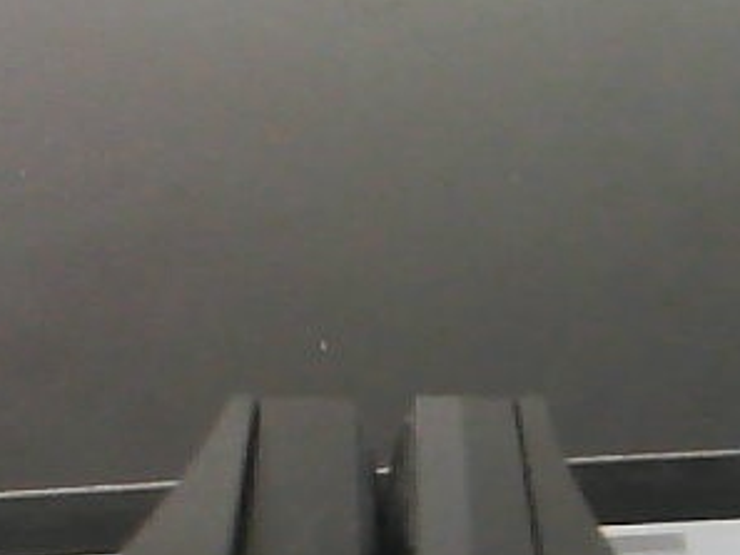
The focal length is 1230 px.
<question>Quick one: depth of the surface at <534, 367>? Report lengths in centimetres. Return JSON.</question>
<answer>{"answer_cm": 30.2}</answer>
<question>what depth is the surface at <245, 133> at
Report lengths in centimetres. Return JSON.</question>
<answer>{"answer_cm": 39.6}</answer>
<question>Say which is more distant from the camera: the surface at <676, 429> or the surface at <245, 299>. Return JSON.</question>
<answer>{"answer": "surface at <245, 299>"}</answer>
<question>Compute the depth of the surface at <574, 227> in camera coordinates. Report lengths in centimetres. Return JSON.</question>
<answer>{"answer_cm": 34.4}</answer>
